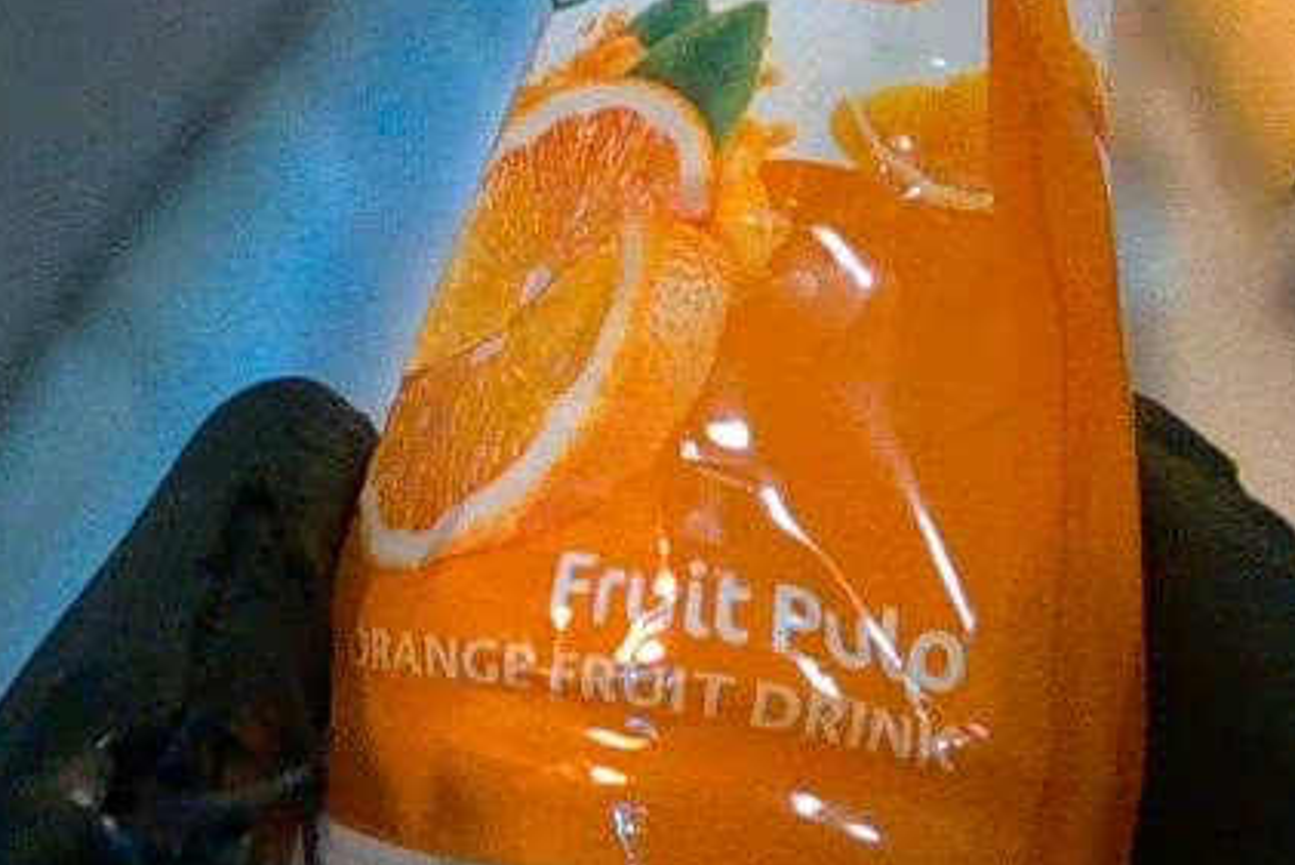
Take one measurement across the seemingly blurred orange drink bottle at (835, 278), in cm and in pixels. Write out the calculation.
Real span ≈ 4.3 cm
Endpoints: (457, 247), (1116, 302)
Span in the image = √((1116 - 457)² + (302 - 247)²) = 661 px
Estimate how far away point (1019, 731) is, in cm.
6.2
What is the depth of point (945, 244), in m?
0.07
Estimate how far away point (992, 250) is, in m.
0.07
